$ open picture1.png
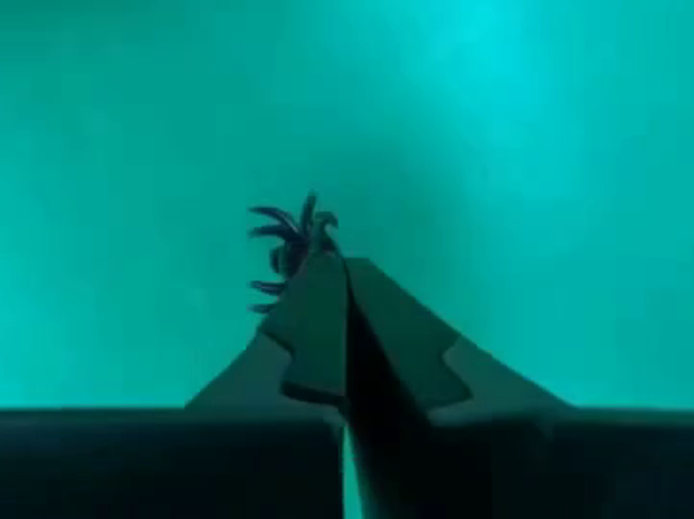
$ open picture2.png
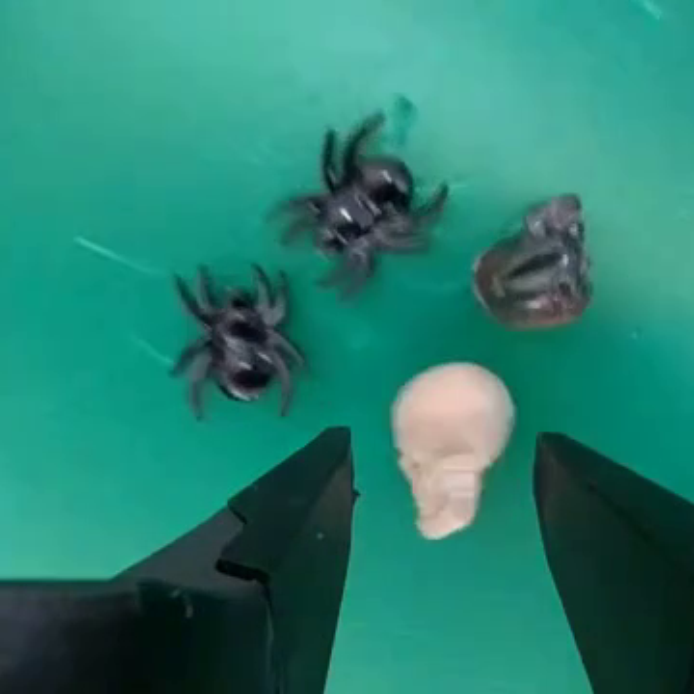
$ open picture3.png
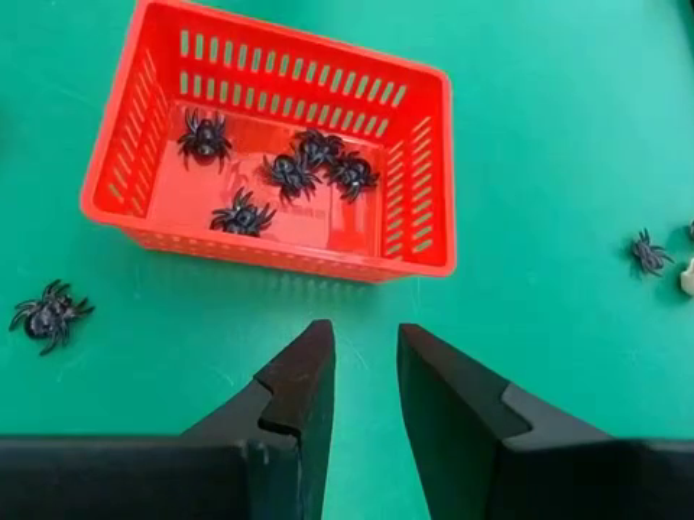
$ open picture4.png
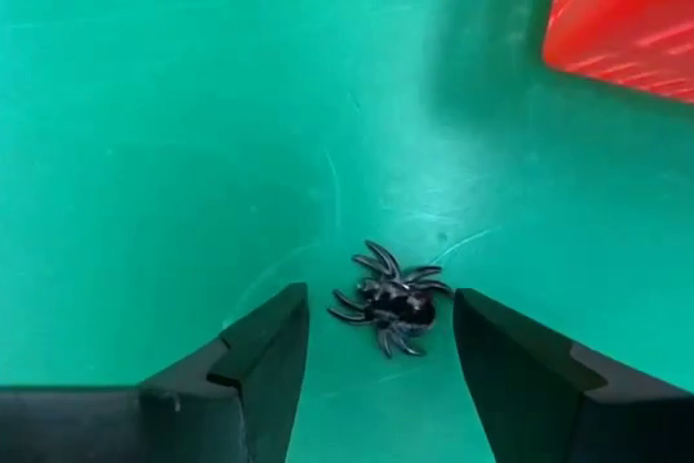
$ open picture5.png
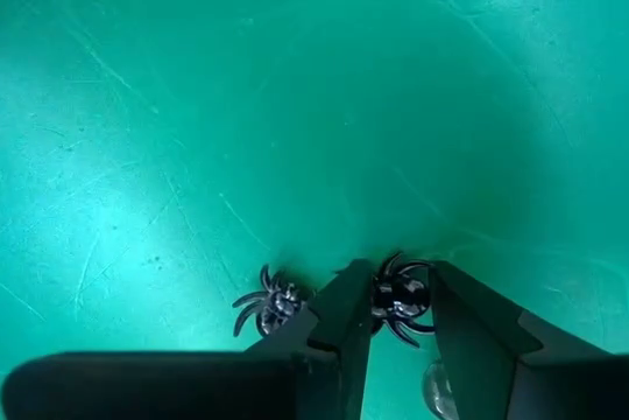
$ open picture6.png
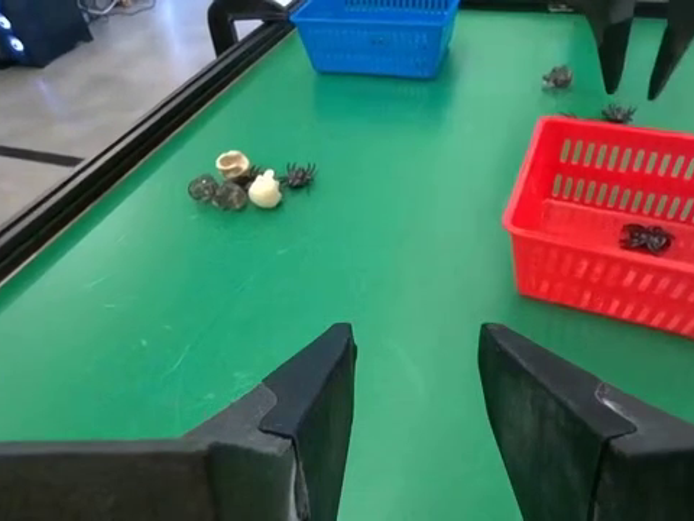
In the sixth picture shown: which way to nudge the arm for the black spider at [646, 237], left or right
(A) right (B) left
A
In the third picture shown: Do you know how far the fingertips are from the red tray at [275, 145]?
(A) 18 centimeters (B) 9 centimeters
A
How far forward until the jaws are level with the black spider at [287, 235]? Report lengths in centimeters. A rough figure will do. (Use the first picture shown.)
2 centimeters
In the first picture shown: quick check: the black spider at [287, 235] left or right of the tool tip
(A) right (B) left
B
